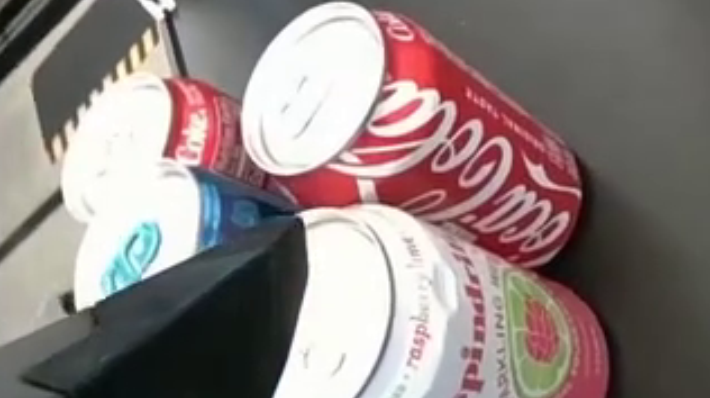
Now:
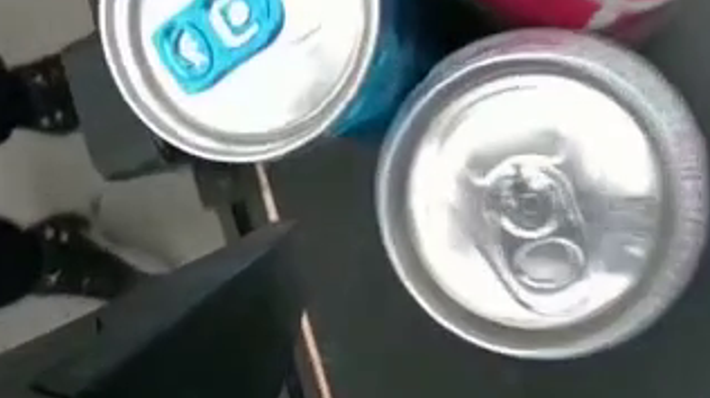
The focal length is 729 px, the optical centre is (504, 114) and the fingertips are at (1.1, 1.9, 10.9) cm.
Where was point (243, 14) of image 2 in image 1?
[142, 247]
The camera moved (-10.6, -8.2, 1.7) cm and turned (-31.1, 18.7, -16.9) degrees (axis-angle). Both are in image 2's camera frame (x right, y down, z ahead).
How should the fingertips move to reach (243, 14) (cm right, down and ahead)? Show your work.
In image 1: (142, 247)
Lens distortion: small
Without the rotation = (142, 247) rotated by (31.1, -18.7, 16.9) degrees = (-263, -394)
Parallax in x = -263 - 243 = -506 px
Pixels from centre = -263 - 504 = -767 px
Depth = (focal length * move right - pixels from centre * move ahead) / parallax = (729 * (-10.6) - (-767) * 1.7) / (-506) = (-7727.4 - (-1303.9)) / (-506) = -6423.5 / (-506) = 12.7 cm
Right of the camera = (x - centre x) * depth / focal length = (243 - 504) * 12.7 / 729 = -4.5 cm
Down from the camera = (y - centre y) * depth / focal length = (14 - 114) * 12.7 / 729 = -1.7 cm
Offset = (right, down, depth) - fingertips = (-4.5, -1.7, 12.7) - (1.1, 1.9, 10.9) = (-5.6, -3.6, 1.8) cm
Between the fingers? no
